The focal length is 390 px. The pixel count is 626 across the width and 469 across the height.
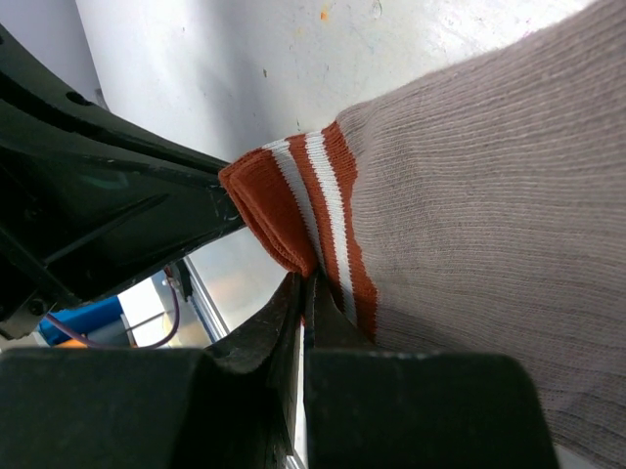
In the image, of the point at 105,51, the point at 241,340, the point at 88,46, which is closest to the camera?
the point at 241,340

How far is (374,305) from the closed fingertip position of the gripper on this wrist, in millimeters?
38

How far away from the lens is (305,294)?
0.120 m

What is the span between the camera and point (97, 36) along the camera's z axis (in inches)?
17.51

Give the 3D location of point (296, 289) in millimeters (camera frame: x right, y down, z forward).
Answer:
(-8, 18, 120)

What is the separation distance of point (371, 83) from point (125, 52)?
0.332m

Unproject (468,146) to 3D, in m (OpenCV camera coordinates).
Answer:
(0.029, -0.017, 0.076)

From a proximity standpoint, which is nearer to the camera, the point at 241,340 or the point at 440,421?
the point at 440,421

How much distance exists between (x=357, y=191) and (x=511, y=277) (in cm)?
4.5

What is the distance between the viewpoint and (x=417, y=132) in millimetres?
85

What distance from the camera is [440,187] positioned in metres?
0.084

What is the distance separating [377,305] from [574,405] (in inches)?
2.17

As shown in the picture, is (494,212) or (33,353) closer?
(33,353)

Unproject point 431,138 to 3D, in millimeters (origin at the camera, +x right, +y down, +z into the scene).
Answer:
(24, -20, 82)

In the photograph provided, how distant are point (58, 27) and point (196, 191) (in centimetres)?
58.6

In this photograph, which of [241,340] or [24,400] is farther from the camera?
[241,340]

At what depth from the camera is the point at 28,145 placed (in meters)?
0.118

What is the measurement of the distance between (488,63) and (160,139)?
0.117 metres

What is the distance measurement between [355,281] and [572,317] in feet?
0.205

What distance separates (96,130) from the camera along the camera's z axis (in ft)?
0.445

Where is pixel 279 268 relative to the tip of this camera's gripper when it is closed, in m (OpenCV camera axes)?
(-0.016, 0.000, 0.050)

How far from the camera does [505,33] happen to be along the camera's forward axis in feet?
0.218

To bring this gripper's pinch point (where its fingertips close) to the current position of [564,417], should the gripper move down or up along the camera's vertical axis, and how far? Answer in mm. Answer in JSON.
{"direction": "down", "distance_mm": 18}

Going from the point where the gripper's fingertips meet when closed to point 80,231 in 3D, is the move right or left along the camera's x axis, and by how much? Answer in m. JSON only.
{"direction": "left", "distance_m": 0.086}

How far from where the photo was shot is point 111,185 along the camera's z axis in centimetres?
13.6

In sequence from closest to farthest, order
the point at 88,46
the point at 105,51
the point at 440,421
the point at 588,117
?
the point at 440,421 < the point at 588,117 < the point at 105,51 < the point at 88,46

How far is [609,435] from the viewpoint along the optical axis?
7.1 centimetres
